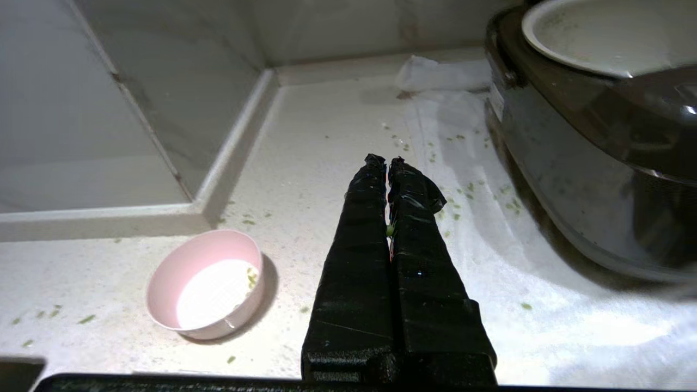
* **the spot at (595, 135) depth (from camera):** 26.1 cm
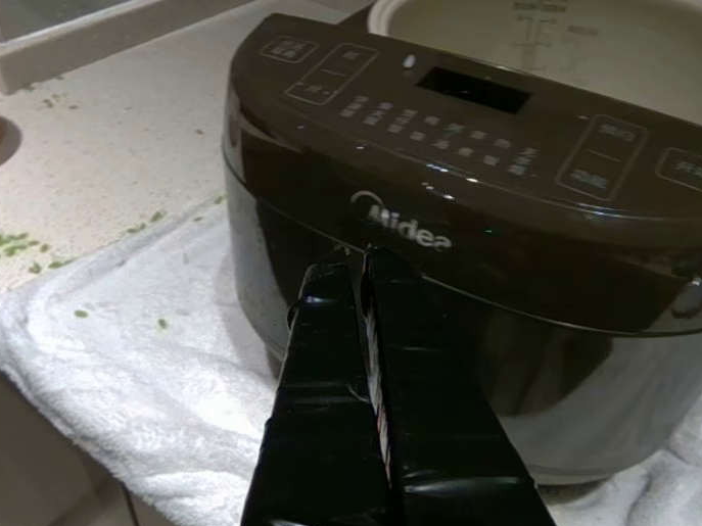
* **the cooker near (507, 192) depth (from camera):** 22.3 cm
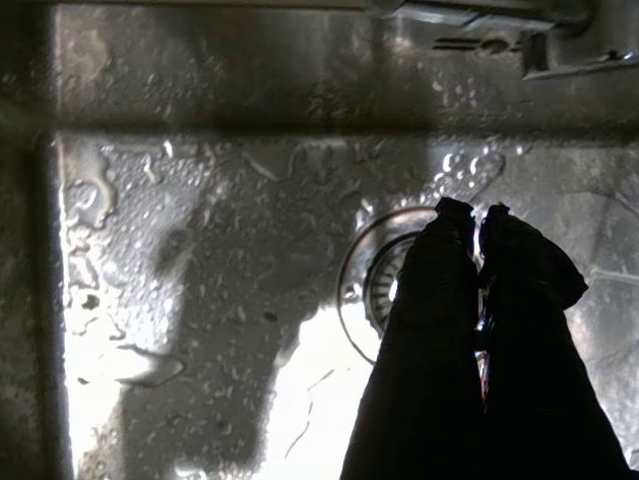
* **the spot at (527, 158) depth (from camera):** 43.2 cm
